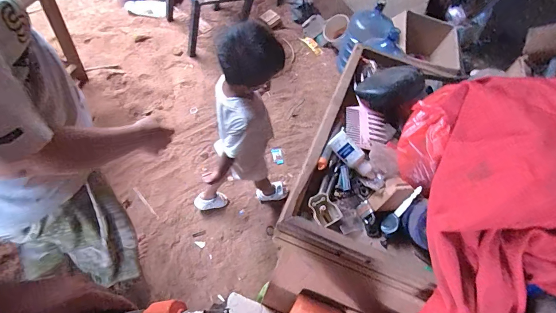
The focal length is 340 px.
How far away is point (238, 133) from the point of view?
0.993 metres

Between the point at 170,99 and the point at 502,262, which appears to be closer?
the point at 502,262

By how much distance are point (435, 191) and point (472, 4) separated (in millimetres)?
2012

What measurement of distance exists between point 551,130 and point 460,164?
89mm

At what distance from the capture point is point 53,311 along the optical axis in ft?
1.253

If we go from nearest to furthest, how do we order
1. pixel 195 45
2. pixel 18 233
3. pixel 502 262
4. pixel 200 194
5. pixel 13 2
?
pixel 502 262 → pixel 13 2 → pixel 18 233 → pixel 200 194 → pixel 195 45

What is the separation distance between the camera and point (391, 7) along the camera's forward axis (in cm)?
213.2

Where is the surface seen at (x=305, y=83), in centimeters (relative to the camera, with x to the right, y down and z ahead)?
(16.8, -45.2, 207.4)

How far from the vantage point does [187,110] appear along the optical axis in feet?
5.972

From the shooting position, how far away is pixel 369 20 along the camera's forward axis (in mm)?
1887

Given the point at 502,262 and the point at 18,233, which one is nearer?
the point at 502,262

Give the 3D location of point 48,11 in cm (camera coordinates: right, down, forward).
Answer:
(-96.2, -60.9, 140.6)

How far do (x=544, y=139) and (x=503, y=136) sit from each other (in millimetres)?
35

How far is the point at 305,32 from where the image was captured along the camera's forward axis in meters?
2.265

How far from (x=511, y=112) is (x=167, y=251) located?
1363 mm

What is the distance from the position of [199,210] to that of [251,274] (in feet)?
1.239

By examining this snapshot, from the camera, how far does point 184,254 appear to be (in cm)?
139.8

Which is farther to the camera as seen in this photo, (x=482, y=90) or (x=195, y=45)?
(x=195, y=45)

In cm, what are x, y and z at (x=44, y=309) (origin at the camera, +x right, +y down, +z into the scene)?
(-26.5, 17.4, 38.1)

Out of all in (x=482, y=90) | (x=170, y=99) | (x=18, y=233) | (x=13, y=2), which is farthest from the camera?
(x=170, y=99)

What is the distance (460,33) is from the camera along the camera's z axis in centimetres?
210.4

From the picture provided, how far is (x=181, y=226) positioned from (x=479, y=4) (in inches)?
79.81

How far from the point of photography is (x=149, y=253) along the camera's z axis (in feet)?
4.678
